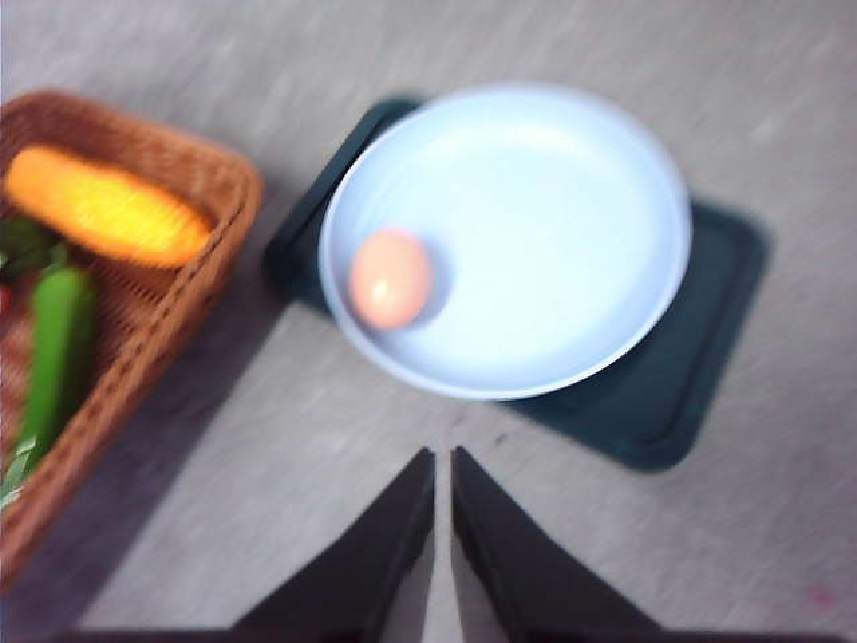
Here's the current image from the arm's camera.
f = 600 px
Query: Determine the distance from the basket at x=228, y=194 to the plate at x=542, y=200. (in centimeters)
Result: about 18.1 centimeters
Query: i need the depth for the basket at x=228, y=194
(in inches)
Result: about 13.2 inches
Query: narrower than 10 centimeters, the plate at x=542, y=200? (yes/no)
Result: no
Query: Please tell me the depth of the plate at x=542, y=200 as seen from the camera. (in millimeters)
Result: about 364 millimeters
